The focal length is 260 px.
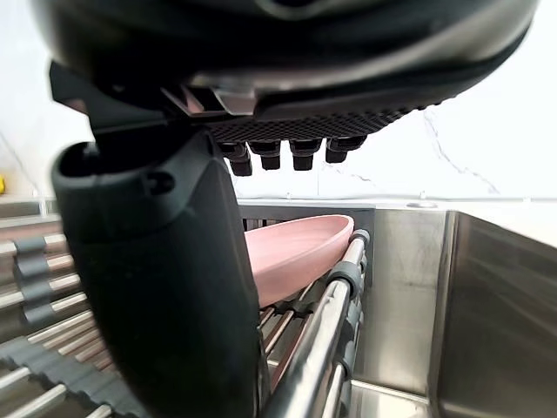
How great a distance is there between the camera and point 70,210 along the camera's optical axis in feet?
0.142

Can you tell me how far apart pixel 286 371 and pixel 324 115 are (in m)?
0.064

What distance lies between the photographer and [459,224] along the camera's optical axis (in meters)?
0.233

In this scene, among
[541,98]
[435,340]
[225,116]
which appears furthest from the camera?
[541,98]

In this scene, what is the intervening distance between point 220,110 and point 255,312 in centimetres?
5.1

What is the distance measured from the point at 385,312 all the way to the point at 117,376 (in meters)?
0.228

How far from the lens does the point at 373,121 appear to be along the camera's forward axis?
2.79 inches

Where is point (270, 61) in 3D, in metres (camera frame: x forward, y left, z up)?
(0.048, 0.002, 0.028)

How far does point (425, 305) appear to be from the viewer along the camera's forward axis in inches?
9.83

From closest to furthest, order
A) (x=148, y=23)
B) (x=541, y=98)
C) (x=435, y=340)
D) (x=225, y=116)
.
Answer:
(x=148, y=23), (x=225, y=116), (x=435, y=340), (x=541, y=98)

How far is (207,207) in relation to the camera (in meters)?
0.053

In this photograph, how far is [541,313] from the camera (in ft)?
0.381

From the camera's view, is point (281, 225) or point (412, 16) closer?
point (412, 16)

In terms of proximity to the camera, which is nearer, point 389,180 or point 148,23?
point 148,23

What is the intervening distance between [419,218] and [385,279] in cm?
6.9

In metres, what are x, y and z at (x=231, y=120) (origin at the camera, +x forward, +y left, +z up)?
(0.063, 0.012, 0.022)

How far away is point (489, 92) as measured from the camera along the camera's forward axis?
360 mm

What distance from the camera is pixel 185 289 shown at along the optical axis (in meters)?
0.051

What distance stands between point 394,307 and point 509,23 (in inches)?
10.14

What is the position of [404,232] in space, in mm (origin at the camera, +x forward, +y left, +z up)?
(258, -118, -20)

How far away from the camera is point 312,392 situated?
2.37 inches

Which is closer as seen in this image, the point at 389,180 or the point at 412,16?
the point at 412,16

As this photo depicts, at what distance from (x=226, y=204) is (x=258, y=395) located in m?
0.051
